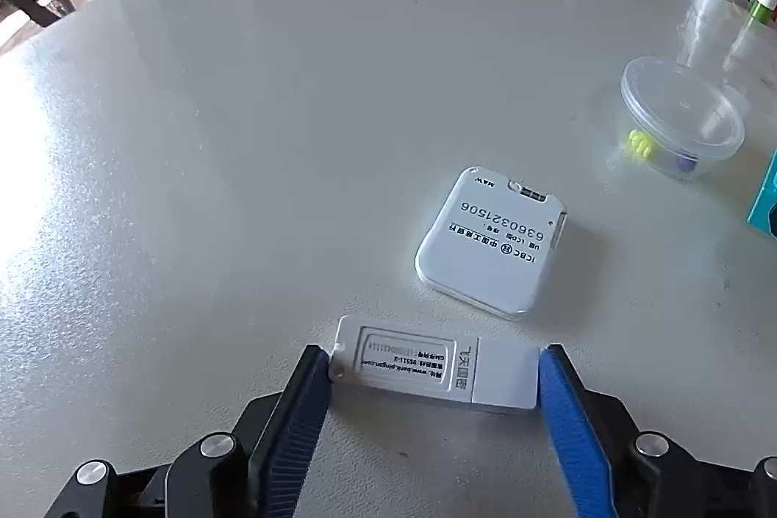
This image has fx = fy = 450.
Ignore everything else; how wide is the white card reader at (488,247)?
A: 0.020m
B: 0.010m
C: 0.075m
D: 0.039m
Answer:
D
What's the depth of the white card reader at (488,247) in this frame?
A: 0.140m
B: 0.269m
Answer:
A
